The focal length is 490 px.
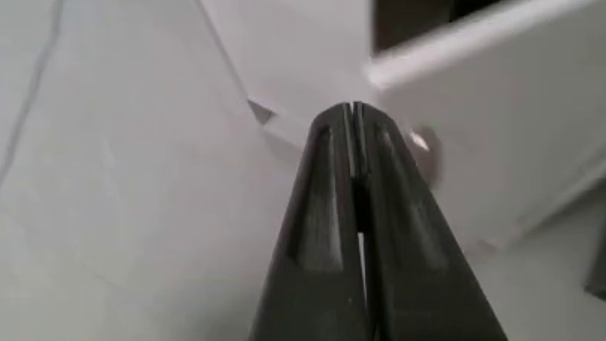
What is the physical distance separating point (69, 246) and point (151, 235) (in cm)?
19.5

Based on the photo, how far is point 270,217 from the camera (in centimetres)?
99.7

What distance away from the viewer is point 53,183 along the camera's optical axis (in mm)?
1129

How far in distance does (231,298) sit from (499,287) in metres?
0.502

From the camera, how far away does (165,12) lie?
3.870ft

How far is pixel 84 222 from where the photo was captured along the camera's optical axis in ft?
3.560

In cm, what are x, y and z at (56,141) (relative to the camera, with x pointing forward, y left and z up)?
(114.0, 57.0, 6.9)

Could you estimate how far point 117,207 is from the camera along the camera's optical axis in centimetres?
106.9

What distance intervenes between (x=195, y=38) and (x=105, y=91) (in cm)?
24.2

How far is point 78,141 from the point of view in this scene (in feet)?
3.678

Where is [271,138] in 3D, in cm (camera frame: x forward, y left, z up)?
(105.1, 6.8, 7.0)

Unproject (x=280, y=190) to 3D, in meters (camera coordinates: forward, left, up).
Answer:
(1.008, 0.046, -0.040)

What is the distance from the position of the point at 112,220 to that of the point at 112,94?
0.290 meters

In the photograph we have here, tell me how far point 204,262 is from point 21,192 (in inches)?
19.31

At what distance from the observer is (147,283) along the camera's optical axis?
1.024 metres

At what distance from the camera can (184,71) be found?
3.667 ft

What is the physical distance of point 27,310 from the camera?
1068 millimetres

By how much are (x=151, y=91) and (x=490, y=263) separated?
802 millimetres
